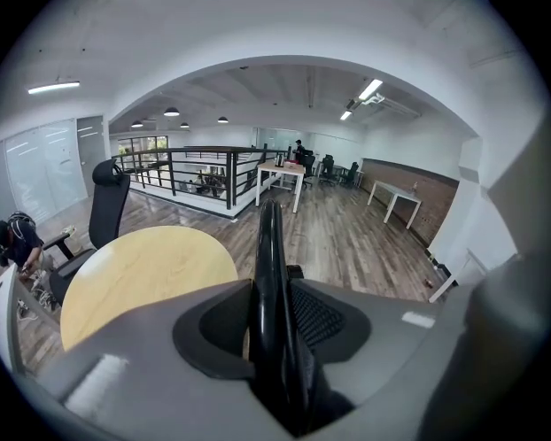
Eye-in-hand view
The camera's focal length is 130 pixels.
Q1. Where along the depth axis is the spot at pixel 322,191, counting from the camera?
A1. ~401.3 centimeters

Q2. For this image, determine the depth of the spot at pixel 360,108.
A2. ~361.8 centimeters

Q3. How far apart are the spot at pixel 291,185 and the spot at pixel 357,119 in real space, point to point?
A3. ~454.2 centimeters

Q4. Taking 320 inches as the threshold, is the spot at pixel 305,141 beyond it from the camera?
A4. No

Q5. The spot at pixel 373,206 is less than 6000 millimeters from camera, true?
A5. Yes

